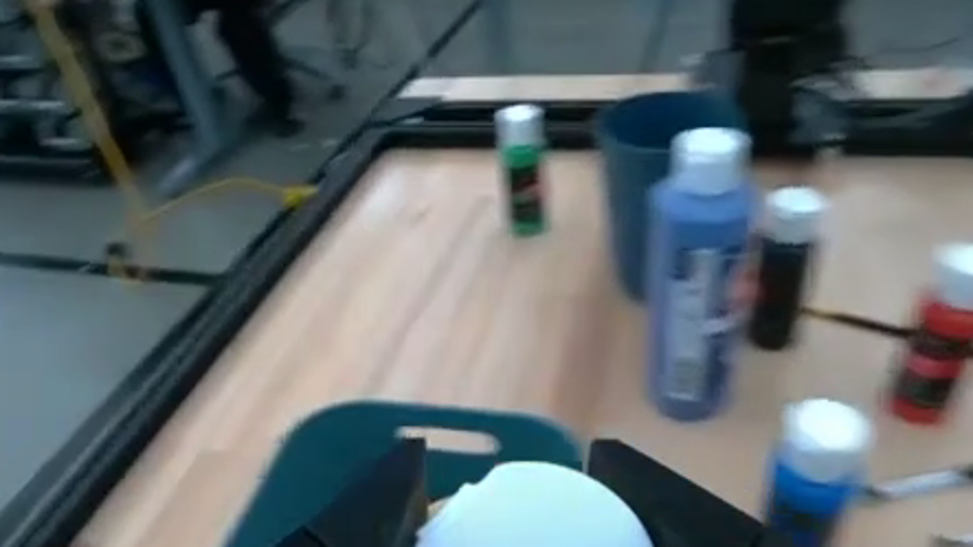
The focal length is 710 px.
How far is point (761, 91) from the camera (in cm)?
59.3
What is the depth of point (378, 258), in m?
0.591
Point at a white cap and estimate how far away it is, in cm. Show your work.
Pixel: (829, 436)
Edges: (819, 479), (832, 401)
Size in pixels = sqrt((832 - 819)**2 + (479 - 401)**2) = 79 px
Physical size ~ 3.1 cm
Depth = focal length * physical size / size in pixels = 710 * 3.1 / 79 = 27.9 cm
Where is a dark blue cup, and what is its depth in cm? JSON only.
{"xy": [644, 119], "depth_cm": 46.5}
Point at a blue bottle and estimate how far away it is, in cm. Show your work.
Pixel: (701, 203)
Edges: (648, 272), (749, 276)
Size in pixels = sqrt((749 - 648)**2 + (276 - 272)**2) = 101 px
Physical size ~ 4.9 cm
Depth = focal length * physical size / size in pixels = 710 * 4.9 / 101 = 34.4 cm
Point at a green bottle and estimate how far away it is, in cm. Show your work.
Pixel: (517, 117)
Edges: (517, 107), (531, 233)
Size in pixels = sqrt((531 - 517)**2 + (233 - 107)**2) = 127 px
Physical size ~ 10.0 cm
Depth = focal length * physical size / size in pixels = 710 * 10.0 / 127 = 55.9 cm
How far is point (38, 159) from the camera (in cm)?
281.1
